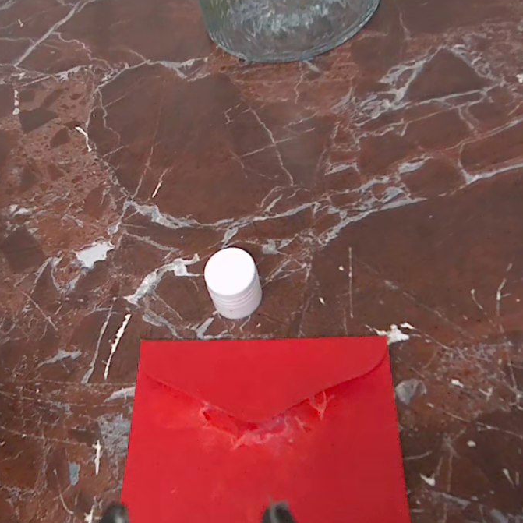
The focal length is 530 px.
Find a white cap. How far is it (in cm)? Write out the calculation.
Location: (233, 284)
Edges: (223, 250), (242, 318)
Size in pixels = √((242 − 223)² + (318 − 250)²) = 71 px
Physical size ≈ 3.1 cm
Distance from the camera = focal length × physical size ÷ size in pixels = 530 × 3.1 ÷ 71 = 23.1 cm
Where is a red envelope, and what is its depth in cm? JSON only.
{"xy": [264, 423], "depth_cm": 21.4}
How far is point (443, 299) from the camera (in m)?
0.231
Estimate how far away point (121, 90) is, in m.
0.367
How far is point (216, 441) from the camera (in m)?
0.215
